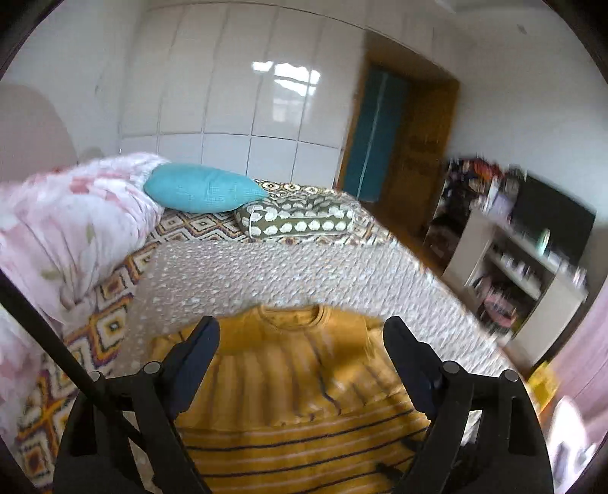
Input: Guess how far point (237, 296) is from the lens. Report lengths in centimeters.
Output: Approx. 51.5 centimeters
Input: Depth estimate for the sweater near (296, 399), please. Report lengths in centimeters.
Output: Approx. 31.4 centimeters
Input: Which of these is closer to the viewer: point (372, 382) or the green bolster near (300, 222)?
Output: Point (372, 382)
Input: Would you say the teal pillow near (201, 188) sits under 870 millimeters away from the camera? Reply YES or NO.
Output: YES
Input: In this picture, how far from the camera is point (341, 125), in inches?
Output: Approx. 79.9 inches
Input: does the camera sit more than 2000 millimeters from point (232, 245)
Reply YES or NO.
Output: NO
